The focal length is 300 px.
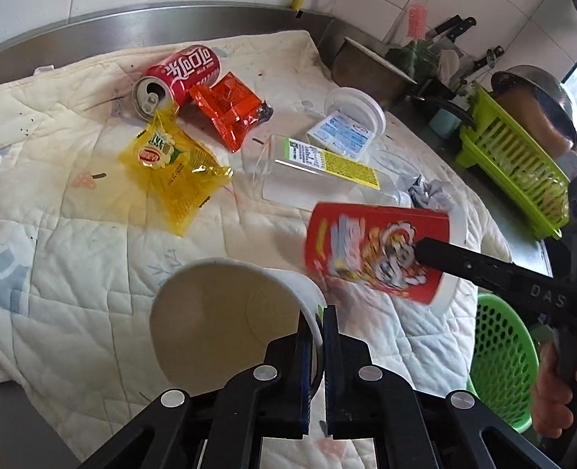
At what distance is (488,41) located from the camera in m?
0.599

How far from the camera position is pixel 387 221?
0.652ft

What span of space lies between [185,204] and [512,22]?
3.260 ft

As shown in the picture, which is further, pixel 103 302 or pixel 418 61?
pixel 418 61

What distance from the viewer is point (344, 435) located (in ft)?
0.209

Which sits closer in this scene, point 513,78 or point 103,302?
point 103,302

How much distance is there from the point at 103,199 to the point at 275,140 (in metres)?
0.159

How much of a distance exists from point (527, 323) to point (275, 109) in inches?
27.69

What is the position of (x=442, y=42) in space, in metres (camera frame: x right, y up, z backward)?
(0.451, 0.592, -0.679)

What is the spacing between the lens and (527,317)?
19.89 inches

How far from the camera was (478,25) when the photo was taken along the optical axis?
0.585 m

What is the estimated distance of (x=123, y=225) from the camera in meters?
0.210

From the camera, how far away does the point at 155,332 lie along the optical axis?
0.396ft

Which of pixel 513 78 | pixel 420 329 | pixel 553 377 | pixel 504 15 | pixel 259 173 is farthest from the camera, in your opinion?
pixel 504 15

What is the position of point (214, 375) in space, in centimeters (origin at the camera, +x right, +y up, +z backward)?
(-3.8, -6.9, -13.4)

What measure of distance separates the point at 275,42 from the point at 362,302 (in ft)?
1.627

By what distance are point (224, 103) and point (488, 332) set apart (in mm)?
621

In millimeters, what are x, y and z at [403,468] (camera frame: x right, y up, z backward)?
(21, -46, -42)

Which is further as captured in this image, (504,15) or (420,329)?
(504,15)

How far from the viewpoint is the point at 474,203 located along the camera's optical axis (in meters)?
0.474

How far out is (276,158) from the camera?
0.240 m

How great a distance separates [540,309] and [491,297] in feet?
1.436

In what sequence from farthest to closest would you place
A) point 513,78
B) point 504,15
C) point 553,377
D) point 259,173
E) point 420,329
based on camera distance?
point 504,15 → point 513,78 → point 259,173 → point 420,329 → point 553,377
